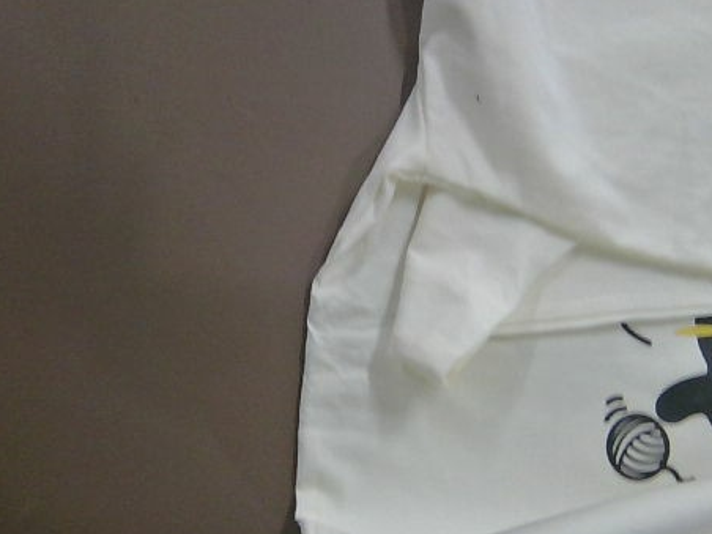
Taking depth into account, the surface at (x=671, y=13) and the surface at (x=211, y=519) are 0.320 m apart.
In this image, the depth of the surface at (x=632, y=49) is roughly 0.347 m.
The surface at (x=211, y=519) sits 0.321 m from the camera.
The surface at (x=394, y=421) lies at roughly 0.322 m from the camera.
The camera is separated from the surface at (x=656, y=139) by 0.341 m.
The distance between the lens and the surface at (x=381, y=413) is 0.324 m.
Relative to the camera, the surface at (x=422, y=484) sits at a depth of 0.318 m.
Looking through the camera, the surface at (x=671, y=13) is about 0.357 m away.
